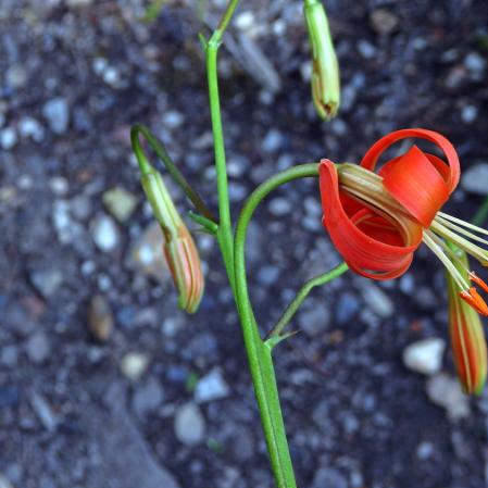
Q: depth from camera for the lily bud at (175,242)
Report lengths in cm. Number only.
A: 34.0
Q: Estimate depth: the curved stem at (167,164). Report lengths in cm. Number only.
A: 31.5
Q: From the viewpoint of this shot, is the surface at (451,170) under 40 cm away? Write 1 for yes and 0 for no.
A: 1
